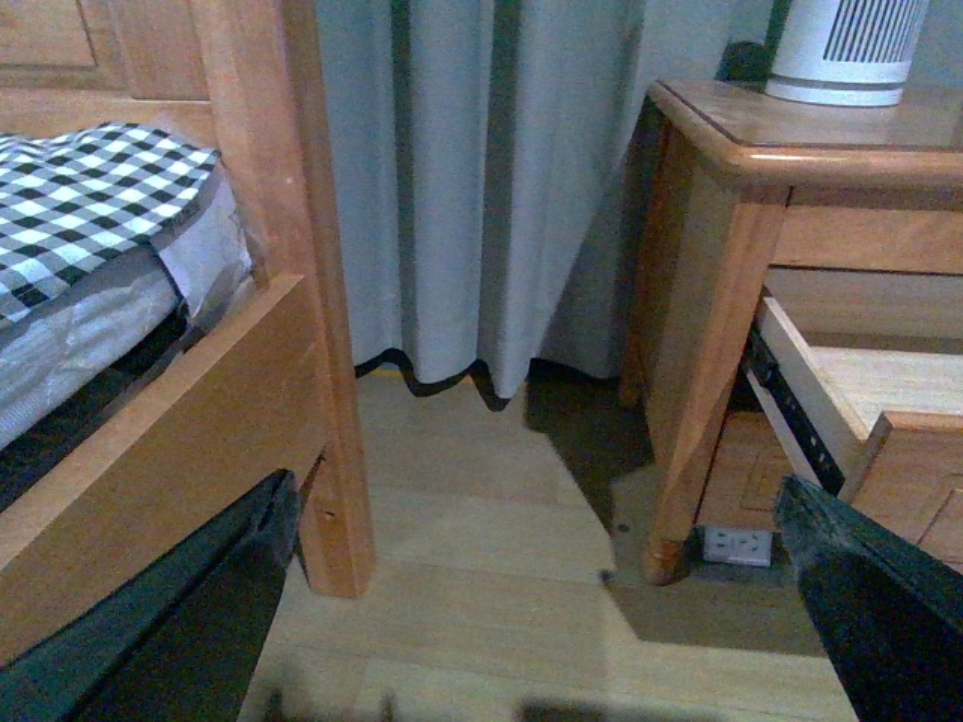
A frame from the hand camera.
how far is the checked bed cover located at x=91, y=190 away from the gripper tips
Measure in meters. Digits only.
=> 0.337
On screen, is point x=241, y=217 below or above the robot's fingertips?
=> above
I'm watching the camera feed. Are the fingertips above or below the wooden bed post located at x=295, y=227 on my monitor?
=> below
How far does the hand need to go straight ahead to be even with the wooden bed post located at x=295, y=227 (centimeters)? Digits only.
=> 34.3
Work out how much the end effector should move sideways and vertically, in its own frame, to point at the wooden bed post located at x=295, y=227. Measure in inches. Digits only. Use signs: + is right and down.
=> -5.5, 2.2
